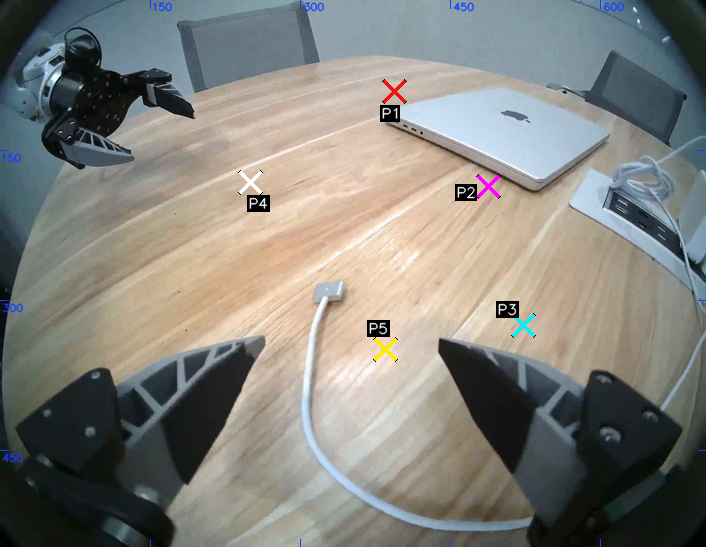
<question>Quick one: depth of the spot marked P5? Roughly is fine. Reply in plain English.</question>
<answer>The depth of the spot marked P5 is 6 in.</answer>
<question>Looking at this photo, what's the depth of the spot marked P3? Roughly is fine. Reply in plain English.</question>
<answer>Along the camera's viewing axis, the spot marked P3 is 6 in out.</answer>
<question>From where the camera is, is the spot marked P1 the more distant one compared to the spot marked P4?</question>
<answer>Yes</answer>
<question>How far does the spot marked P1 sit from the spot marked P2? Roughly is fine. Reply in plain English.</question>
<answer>Between the spot marked P2 and the spot marked P1, the distance is 13 in.</answer>
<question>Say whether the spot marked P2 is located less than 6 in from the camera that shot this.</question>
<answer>No</answer>
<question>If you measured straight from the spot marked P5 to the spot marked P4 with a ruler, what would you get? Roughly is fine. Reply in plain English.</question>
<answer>The direct distance between the spot marked P5 and the spot marked P4 works out to 8 in.</answer>
